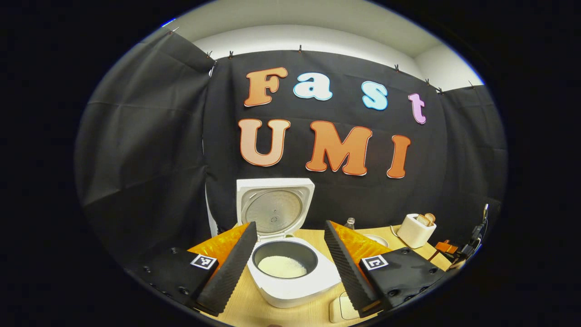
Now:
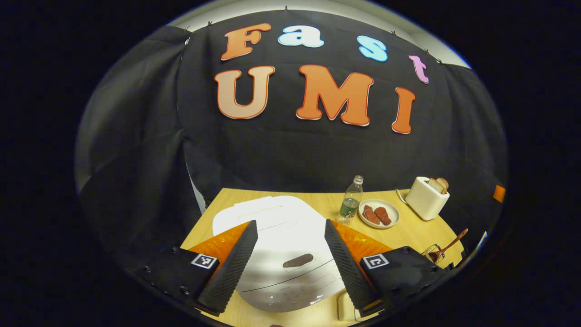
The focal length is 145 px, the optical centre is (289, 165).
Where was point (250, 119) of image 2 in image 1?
[267, 167]
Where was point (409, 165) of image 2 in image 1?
[402, 205]
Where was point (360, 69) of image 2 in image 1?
[362, 121]
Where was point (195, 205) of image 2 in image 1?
[208, 232]
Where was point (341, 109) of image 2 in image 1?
[342, 162]
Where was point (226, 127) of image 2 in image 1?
[245, 168]
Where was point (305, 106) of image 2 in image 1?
[313, 159]
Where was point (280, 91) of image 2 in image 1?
[293, 144]
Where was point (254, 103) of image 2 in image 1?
[272, 154]
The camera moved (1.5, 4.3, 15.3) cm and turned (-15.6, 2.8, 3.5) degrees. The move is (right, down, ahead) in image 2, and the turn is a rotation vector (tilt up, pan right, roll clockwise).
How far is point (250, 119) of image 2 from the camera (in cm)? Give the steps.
In image 1: (267, 167)
Lens distortion: too large to triangulate
Estimated depth ≈ 65.1 cm
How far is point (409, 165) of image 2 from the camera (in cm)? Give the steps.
In image 1: (402, 205)
Lens distortion: too large to triangulate
Estimated depth ≈ 67.8 cm
